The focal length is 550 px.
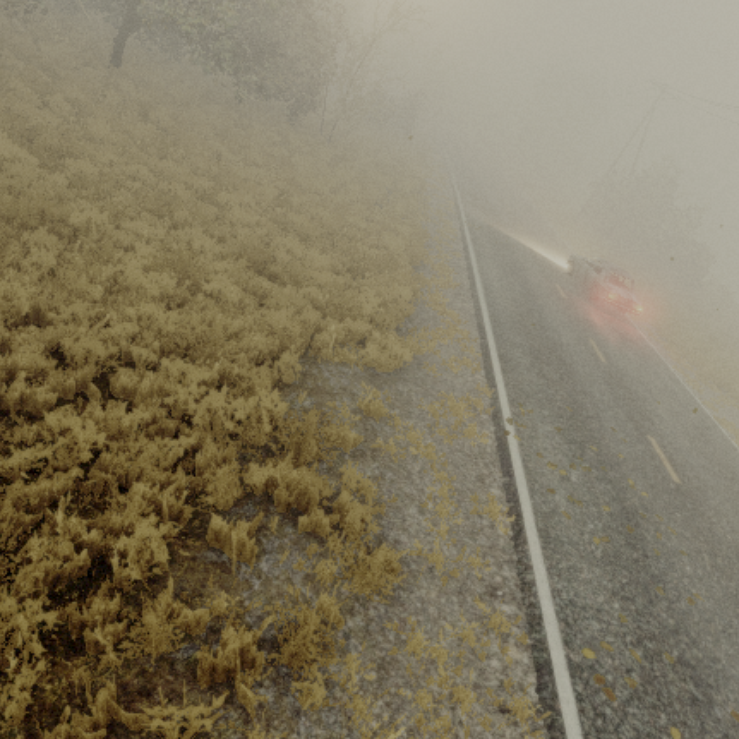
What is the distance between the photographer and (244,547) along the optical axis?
5.60 metres

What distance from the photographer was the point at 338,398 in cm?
858

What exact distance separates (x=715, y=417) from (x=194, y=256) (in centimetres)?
1453

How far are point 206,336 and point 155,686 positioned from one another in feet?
14.7

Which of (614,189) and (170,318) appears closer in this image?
(170,318)

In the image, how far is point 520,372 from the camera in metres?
11.8

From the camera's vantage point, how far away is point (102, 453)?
568cm

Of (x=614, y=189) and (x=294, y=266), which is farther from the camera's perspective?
(x=614, y=189)

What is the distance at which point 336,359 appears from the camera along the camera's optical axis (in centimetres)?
943

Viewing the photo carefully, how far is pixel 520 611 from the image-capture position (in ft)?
21.1

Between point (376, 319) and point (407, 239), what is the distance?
5.67m

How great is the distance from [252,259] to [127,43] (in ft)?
70.2

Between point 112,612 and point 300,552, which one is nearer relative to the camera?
point 112,612

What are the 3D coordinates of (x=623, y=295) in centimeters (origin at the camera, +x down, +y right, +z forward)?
(-279, 950, 1954)

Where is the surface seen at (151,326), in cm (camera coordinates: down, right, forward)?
(-63, -296, 784)

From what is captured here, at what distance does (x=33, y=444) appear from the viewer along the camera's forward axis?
6042 millimetres

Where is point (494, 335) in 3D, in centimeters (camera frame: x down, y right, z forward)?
(-88, 310, 1318)

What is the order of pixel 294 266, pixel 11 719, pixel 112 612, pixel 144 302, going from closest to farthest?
pixel 11 719
pixel 112 612
pixel 144 302
pixel 294 266

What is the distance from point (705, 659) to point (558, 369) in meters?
7.09

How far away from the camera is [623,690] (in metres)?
5.86

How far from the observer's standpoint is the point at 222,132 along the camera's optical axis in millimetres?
18171

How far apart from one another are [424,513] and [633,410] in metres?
7.62

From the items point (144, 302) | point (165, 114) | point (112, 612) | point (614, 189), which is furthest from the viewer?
point (614, 189)
